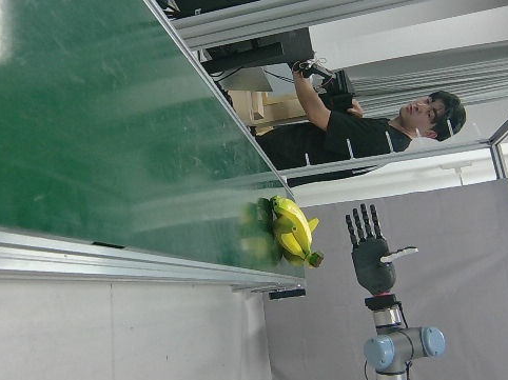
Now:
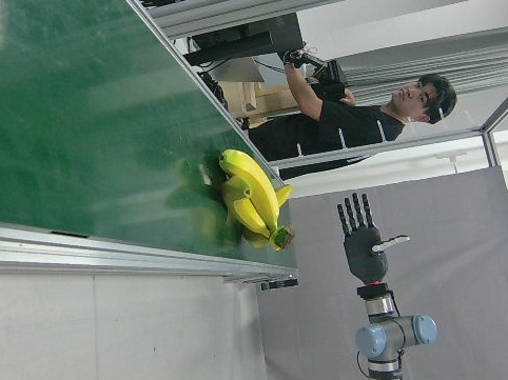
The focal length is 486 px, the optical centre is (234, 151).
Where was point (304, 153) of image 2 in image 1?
[311, 162]
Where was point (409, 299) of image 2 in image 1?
[416, 310]
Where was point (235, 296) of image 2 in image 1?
[243, 305]
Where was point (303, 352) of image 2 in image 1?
[309, 362]
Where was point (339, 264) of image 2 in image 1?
[347, 275]
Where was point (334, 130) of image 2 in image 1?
[342, 140]
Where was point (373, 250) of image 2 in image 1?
[381, 261]
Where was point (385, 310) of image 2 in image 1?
[393, 321]
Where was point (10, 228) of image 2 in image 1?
[55, 241]
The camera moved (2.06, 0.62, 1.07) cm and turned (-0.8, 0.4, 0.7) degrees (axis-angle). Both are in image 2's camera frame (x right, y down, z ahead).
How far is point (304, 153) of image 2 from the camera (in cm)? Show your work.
Match in image 1: (311, 162)
Lens distortion: small
Without the rotation = (311, 162) rotated by (0.8, -0.4, -0.7) degrees = (308, 154)
Parallax in x = 308 - 304 = 4 px, too small to triangulate
Estimated depth ≈ 207.5 cm
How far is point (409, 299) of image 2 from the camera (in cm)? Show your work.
Match in image 1: (416, 310)
Lens distortion: small
Without the rotation = (416, 310) rotated by (0.8, -0.4, -0.7) degrees = (413, 300)
Parallax in x = 413 - 409 = 4 px, too small to triangulate
Estimated depth ≈ 168.6 cm
